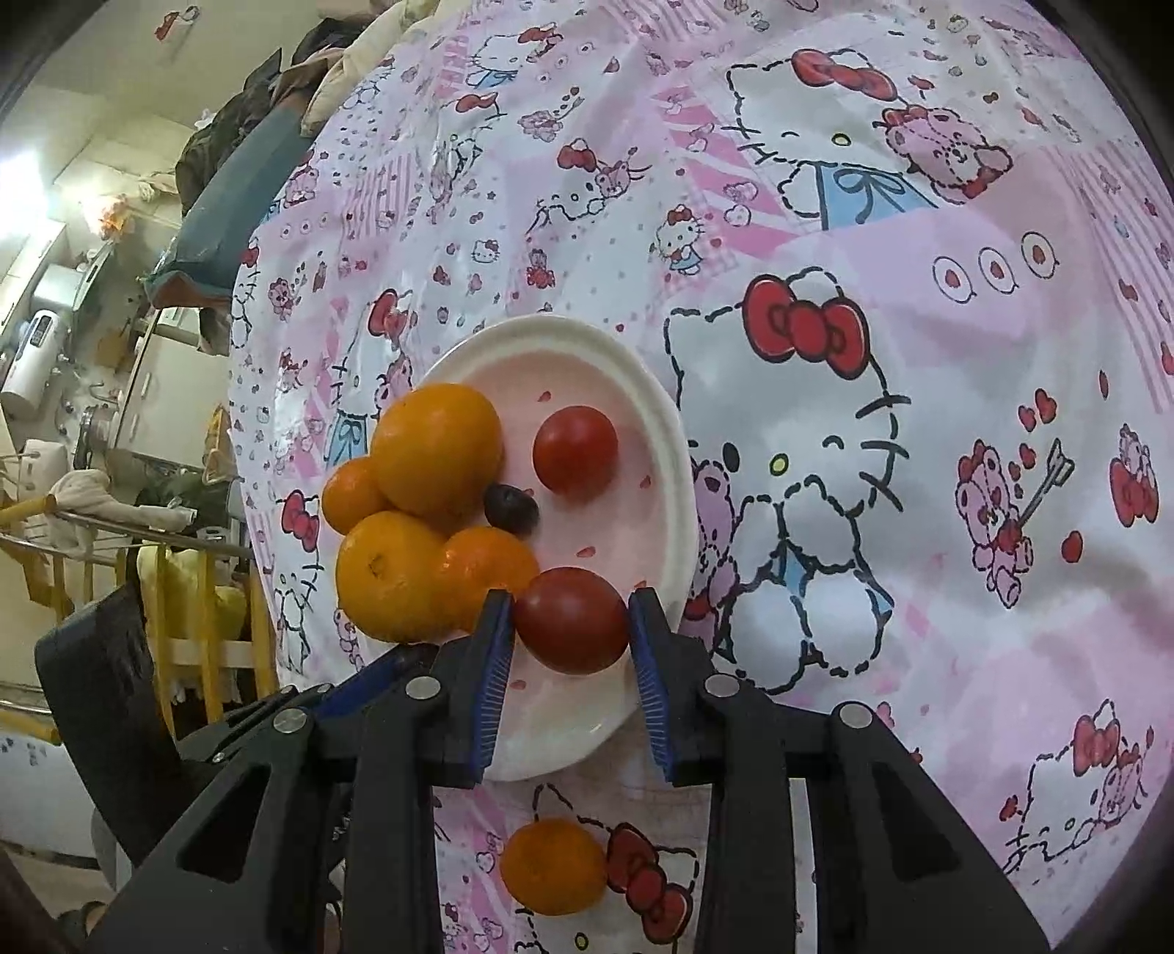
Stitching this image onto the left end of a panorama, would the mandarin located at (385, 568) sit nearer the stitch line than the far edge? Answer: no
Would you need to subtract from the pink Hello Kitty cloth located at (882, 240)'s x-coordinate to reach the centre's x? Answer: yes
